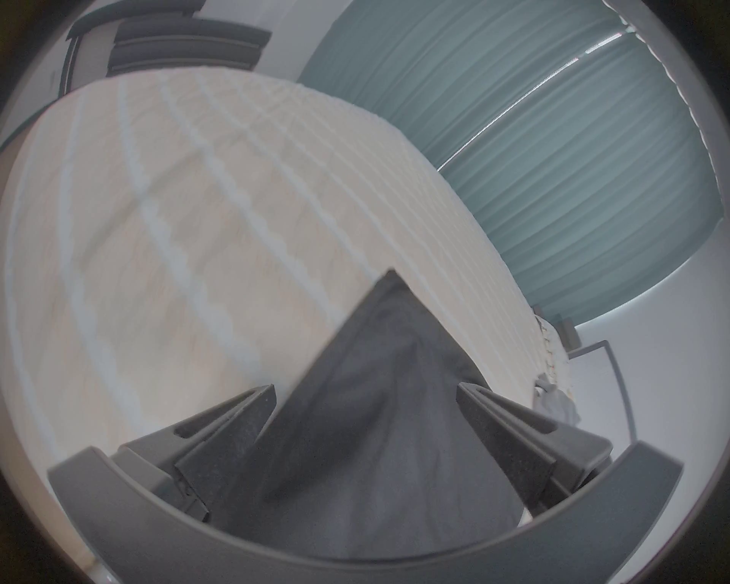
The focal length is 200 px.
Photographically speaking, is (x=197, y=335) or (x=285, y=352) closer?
(x=197, y=335)

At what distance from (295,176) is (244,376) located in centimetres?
22.0

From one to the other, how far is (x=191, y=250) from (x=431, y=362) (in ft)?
0.808

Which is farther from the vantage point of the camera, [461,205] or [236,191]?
[461,205]

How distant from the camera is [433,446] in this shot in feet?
0.527

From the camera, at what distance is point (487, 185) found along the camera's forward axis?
1123 mm

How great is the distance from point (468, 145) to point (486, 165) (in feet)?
0.579

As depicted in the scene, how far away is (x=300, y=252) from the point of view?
0.569 ft

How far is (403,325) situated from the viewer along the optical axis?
205 millimetres

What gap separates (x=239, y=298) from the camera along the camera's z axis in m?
0.124

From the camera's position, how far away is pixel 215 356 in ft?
0.331

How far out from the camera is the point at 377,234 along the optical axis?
0.261 m

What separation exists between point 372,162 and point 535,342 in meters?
1.017

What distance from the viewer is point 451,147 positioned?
43.24 inches

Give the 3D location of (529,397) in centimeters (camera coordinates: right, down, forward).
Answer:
(47.2, 30.1, 41.8)

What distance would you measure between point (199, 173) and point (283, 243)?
112mm

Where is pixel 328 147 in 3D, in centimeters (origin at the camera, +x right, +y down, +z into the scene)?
(-6.4, -25.9, 30.2)

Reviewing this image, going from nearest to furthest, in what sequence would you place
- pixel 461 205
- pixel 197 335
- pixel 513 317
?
1. pixel 197 335
2. pixel 513 317
3. pixel 461 205

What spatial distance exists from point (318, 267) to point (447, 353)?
185 mm

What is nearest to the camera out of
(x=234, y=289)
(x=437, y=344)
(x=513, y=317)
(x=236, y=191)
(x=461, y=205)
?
(x=234, y=289)

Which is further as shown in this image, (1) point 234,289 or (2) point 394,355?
(2) point 394,355

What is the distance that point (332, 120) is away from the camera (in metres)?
0.393

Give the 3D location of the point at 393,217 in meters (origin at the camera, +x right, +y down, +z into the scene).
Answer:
(0.049, -0.124, 0.315)
